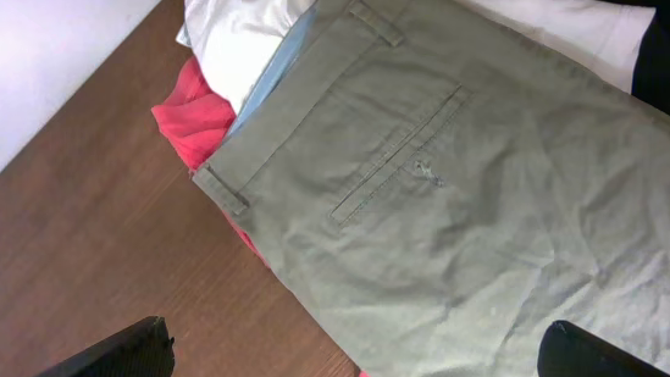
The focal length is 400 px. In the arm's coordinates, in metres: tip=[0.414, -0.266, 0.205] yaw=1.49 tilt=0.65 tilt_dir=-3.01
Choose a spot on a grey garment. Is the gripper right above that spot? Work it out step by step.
Grey garment: at (471, 200)
Going straight down, the gripper lands at: (397, 300)
Offset right in the picture ≈ 0.051 m
Offset up in the picture ≈ 0.066 m
Picture right, in the arm's axes = (cos(yaw), sin(yaw)) = (cos(1.49), sin(1.49)) = (0.081, 0.997)
Picture up, in the arm's axes = (-sin(yaw), cos(yaw)) = (-0.997, 0.081)
Move = offset right × picture right + offset up × picture up = 0.051 × (0.081, 0.997) + 0.066 × (-0.997, 0.081) = (-0.062, 0.056) m
Target = tip + move = (0.414, -0.266) + (-0.062, 0.056) = (0.352, -0.210) m
Length of the move = √((-0.062)² + 0.056²) = 0.084 m
Lined up (within 0.02 m)? 0.084 ≥ 0.02, so no
